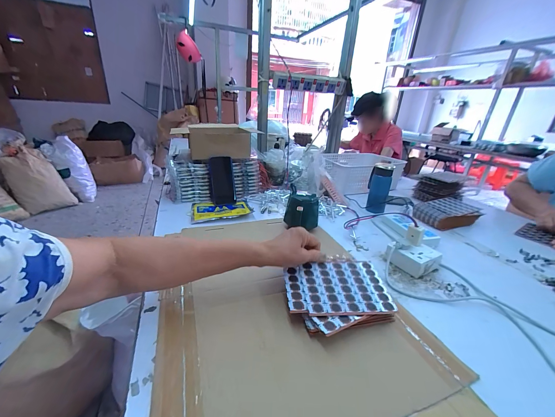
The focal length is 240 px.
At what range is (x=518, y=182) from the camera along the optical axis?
0.977m

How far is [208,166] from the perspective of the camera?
0.824 m

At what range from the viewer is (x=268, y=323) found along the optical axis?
39.1cm

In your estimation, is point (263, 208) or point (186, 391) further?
point (263, 208)

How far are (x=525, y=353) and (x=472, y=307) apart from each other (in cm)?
9.2

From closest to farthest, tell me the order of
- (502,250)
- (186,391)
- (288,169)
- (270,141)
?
(186,391), (502,250), (288,169), (270,141)

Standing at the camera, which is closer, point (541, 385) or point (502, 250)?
point (541, 385)

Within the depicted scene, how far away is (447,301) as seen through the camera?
470 millimetres

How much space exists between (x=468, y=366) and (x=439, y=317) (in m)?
0.089

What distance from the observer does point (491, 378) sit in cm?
34.0

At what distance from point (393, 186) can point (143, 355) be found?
44.03 inches

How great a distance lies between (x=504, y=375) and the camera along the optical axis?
1.123 feet

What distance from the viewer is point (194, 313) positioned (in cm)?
39.8

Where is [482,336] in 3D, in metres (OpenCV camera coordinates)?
(0.339, 0.212, 0.397)

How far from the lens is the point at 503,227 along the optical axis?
0.798 metres

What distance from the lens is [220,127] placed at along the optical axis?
985 millimetres

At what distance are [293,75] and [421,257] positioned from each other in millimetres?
818

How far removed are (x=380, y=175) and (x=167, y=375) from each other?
783 mm

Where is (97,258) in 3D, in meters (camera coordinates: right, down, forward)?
(-0.237, 0.066, 0.316)

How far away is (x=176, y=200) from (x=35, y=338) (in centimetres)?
55.0

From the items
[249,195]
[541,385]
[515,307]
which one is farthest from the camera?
[249,195]

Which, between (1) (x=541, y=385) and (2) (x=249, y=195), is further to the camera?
(2) (x=249, y=195)

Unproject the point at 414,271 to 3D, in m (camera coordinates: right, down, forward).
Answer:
(0.306, 0.141, 0.536)
